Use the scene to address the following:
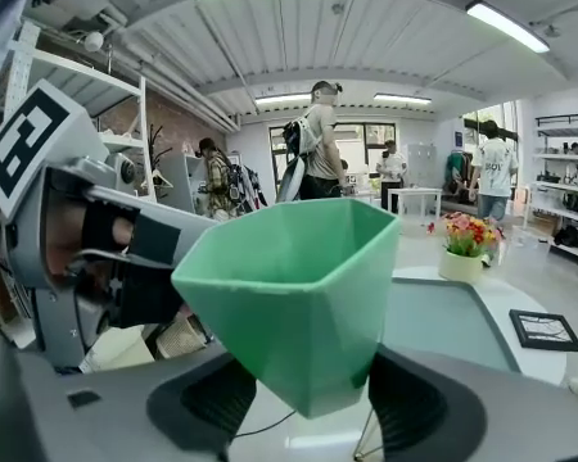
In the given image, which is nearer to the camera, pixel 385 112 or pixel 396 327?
pixel 396 327

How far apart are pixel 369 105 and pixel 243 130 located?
3201mm

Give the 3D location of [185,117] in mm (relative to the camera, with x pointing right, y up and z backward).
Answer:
(-1805, 1977, -2966)

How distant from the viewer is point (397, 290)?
429 mm

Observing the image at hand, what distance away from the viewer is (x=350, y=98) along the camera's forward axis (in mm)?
3777

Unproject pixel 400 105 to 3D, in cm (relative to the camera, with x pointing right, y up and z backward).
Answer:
(274.3, 327.0, -405.6)

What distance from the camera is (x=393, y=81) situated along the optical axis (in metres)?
2.68

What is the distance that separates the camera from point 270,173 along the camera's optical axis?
4.73 metres

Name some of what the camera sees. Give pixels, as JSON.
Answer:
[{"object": "green faceted cup", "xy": [296, 294]}]

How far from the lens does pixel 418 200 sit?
13.454 ft

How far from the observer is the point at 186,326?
41.11 inches

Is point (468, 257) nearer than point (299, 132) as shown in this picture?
Yes

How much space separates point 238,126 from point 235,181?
2.76 m

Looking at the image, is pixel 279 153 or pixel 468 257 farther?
pixel 279 153

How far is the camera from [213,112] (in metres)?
3.36

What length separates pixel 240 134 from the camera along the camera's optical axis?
4529 millimetres

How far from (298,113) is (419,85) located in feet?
8.87

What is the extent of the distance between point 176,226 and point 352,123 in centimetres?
550.8
